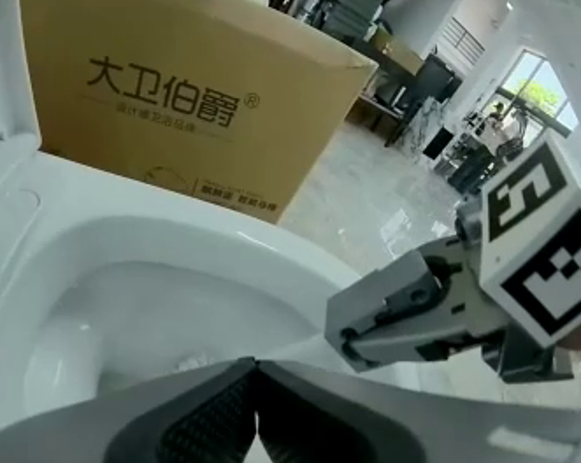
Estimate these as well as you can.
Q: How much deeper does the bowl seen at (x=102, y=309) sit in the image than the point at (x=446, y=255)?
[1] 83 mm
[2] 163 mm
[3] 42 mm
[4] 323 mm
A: 1
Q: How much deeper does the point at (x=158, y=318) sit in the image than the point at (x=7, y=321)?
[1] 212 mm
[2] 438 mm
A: 1
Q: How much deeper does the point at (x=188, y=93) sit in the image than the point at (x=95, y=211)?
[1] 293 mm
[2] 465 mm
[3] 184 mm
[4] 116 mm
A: 1
